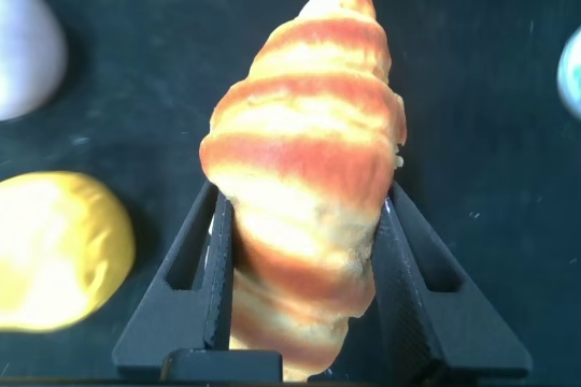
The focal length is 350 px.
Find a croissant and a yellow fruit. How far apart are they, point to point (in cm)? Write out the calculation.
Croissant: at (298, 149), depth ≈ 8.8 cm
Yellow fruit: at (32, 245), depth ≈ 12.4 cm
Offset across the image ≈ 9.7 cm
Depth offset = 12.4 - 8.8 = 3.6 cm
Distance = √(offset across the image² + depth offset²) = √(9.7² + 3.6²) = 10.3 cm
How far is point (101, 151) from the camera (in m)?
0.178
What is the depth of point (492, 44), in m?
0.163
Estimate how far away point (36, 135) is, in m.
0.179
